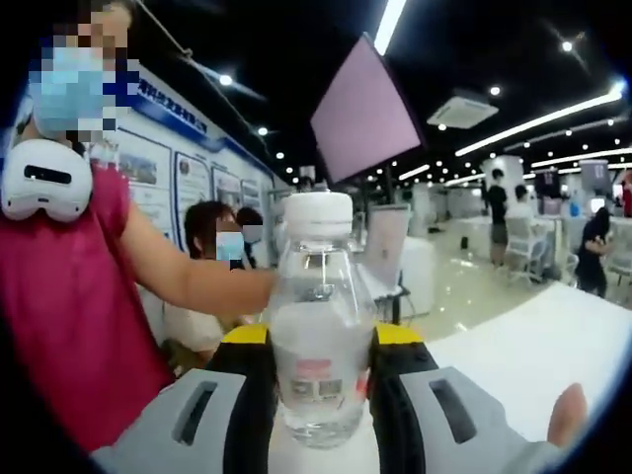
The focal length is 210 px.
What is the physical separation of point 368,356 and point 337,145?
79.5cm

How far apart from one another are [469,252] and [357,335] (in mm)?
4968

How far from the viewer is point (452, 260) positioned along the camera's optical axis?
365.6 cm

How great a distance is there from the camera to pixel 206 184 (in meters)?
2.188

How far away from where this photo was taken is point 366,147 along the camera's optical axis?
1.942 feet

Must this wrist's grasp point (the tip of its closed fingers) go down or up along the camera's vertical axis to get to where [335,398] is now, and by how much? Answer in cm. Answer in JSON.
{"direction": "down", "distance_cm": 3.0}

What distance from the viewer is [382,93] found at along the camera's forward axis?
0.421 m

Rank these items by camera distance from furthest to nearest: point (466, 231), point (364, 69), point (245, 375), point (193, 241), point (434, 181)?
point (434, 181), point (466, 231), point (193, 241), point (364, 69), point (245, 375)

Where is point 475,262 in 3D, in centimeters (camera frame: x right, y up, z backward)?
(299.2, -56.5, -322.5)

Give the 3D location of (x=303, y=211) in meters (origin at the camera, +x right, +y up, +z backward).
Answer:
(-0.007, 0.009, -0.087)

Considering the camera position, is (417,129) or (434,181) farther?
(434,181)

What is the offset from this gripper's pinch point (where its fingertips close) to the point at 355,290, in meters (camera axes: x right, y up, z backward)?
(0.004, 0.030, 0.040)

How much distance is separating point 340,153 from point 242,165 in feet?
10.204

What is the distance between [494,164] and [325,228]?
17.206ft

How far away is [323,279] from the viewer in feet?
0.279

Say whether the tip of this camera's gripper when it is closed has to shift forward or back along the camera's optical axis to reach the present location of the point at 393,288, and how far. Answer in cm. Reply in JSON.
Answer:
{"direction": "forward", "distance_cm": 42.6}

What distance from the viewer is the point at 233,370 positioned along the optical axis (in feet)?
0.208

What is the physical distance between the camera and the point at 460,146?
3.871 meters

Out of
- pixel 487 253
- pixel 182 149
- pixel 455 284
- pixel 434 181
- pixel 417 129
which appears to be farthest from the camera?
pixel 434 181

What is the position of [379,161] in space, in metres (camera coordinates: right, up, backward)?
(0.170, 0.205, -0.562)

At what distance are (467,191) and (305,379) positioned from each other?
5.258 metres

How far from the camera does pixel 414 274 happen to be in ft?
5.865

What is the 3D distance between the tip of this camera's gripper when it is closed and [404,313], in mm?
2078

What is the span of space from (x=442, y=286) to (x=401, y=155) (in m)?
2.757

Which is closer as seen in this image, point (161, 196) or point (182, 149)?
point (161, 196)

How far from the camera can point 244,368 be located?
0.215 ft

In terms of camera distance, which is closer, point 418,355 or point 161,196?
point 418,355
